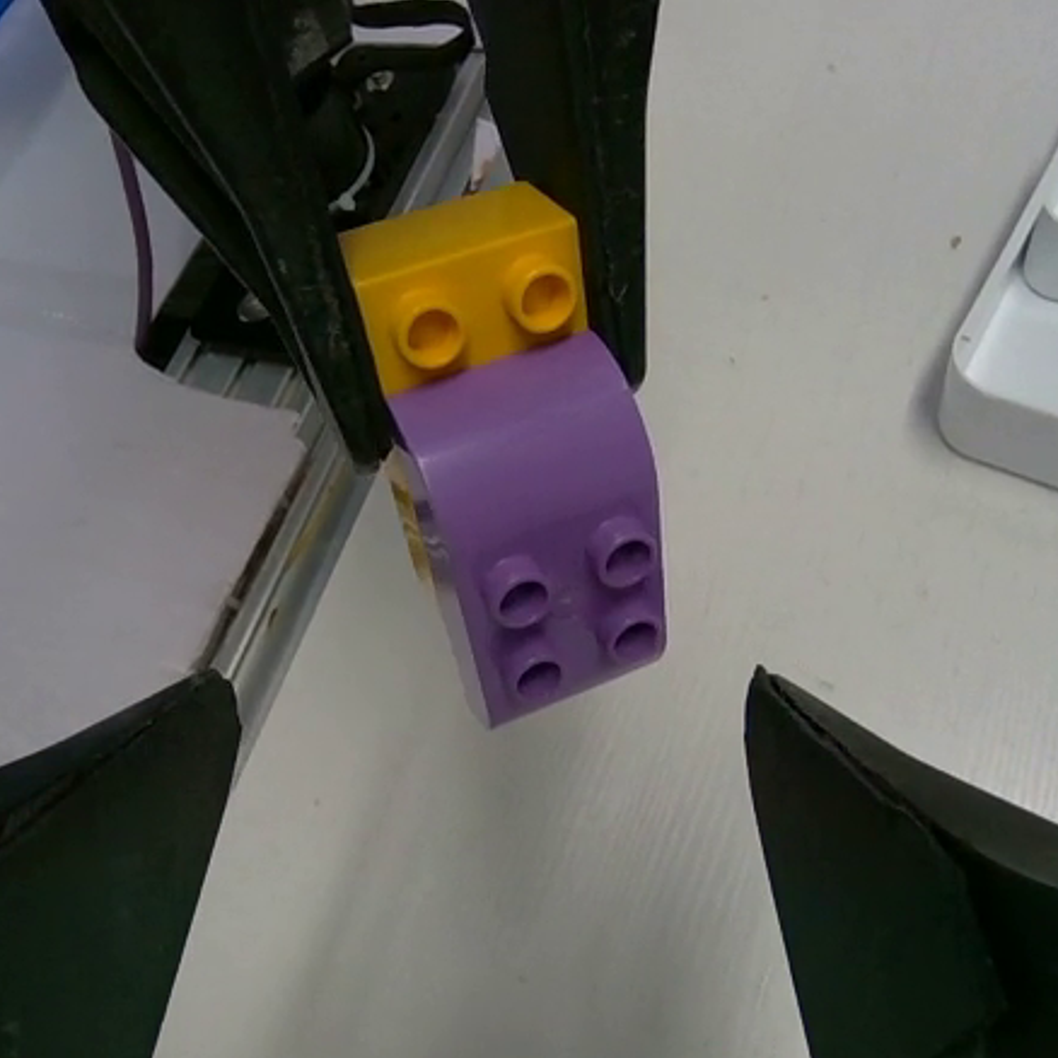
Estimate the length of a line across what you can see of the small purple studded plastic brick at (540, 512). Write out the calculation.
True span ≈ 5.1 cm
Edge pixels: (494, 364), (594, 684)
Apparent span = √((594 - 494)² + (684 - 364)²) = 335 px
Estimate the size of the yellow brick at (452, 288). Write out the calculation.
True span ≈ 3.1 cm
Edge pixels: (363, 314), (579, 252)
Apparent span = √((579 - 363)² + (314 - 252)²) = 225 px
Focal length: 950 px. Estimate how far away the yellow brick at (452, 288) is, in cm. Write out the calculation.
Depth = focal length · true span / apparent span = 950 · 3.1 / 225 = 13.1 cm
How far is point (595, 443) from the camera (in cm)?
12.9
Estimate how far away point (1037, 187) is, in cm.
38.9
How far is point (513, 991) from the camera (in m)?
0.316
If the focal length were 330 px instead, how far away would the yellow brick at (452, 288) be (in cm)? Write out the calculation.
Depth = focal length · true span / apparent span = 330 · 3.1 / 225 = 4.5 cm
